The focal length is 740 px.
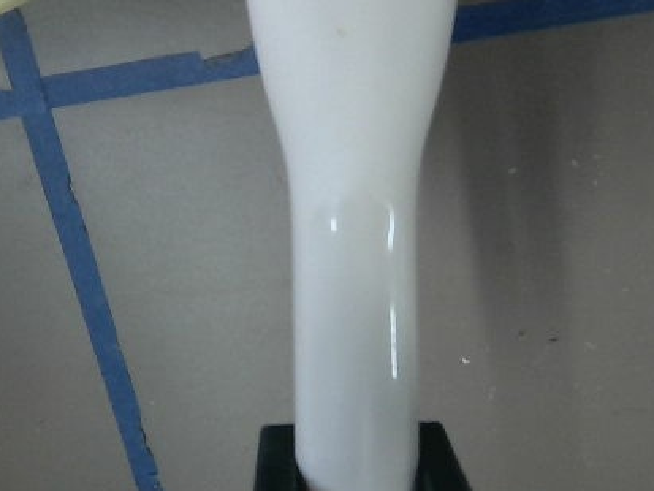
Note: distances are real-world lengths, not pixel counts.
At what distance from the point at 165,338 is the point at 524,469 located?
138 mm

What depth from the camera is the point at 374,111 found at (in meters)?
0.123

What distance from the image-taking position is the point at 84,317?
0.822ft

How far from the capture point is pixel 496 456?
0.893ft

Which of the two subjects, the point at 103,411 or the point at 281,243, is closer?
the point at 281,243

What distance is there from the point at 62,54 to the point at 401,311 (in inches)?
5.52

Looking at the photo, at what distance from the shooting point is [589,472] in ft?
0.900

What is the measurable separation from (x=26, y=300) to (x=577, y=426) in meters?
0.196

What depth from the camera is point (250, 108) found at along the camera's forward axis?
21.9 cm

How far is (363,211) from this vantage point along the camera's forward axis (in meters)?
0.127

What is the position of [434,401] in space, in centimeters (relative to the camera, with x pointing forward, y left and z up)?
(26.2, -3.7, -5.4)

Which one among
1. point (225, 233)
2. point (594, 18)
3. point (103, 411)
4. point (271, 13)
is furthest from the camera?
point (103, 411)

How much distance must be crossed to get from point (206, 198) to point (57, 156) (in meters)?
0.048

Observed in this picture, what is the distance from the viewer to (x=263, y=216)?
234 mm

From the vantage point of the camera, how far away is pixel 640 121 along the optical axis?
219mm

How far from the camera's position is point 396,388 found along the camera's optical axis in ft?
0.436

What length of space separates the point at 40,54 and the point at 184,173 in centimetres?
5.5

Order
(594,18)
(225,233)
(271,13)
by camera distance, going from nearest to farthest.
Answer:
(271,13) < (594,18) < (225,233)

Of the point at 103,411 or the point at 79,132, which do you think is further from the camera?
the point at 103,411

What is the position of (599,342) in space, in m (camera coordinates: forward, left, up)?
(0.251, -0.090, -0.032)

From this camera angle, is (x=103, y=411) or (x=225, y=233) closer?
(x=225, y=233)

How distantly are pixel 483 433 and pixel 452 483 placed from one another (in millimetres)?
140

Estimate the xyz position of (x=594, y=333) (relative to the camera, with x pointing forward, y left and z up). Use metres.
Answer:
(0.250, -0.088, -0.029)
